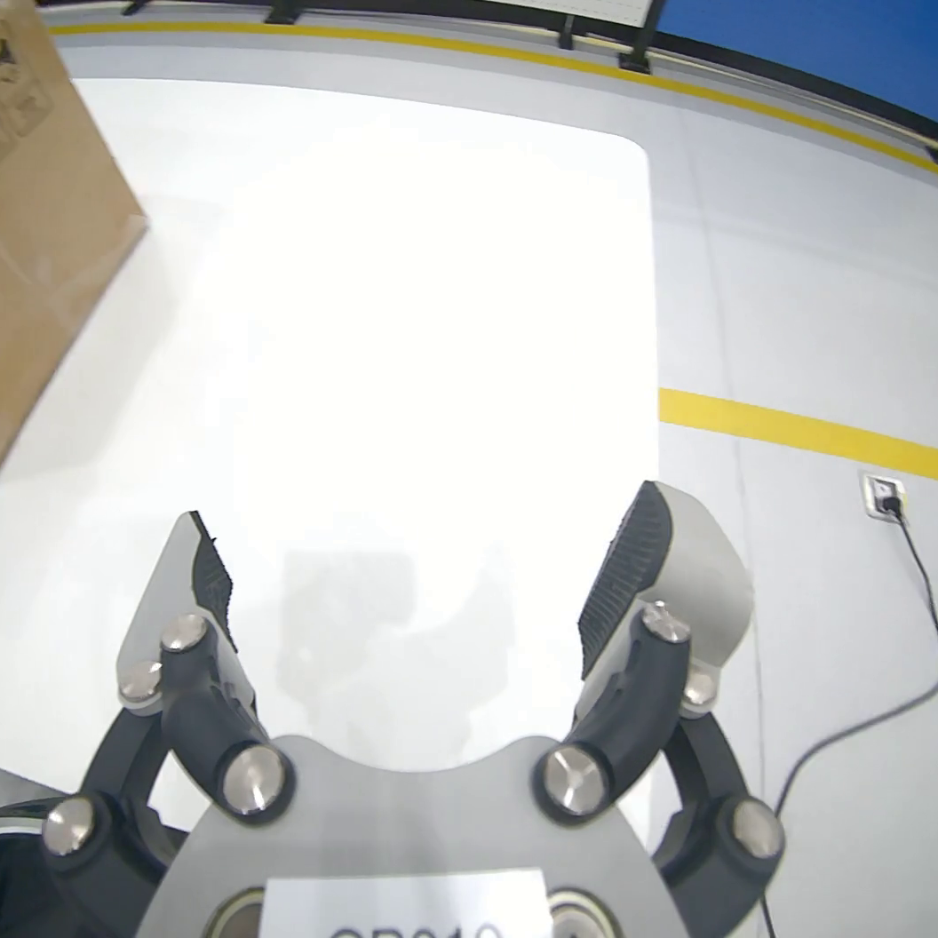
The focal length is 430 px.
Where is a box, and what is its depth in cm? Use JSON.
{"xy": [10, 216], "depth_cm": 22.4}
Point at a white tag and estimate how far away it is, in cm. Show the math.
Location: (504, 903)
Endpoints: (263, 903), (547, 903)
Size in the image = 547 − 263 = 284 px
Real size ≈ 3.1 cm
Depth = focal length × real size / size in the image = 430 × 3.1 / 284 = 4.7 cm
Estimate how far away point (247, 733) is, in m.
0.06
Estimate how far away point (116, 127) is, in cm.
37.2
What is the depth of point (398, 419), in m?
0.27
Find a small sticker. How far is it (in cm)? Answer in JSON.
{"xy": [26, 86], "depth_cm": 20.4}
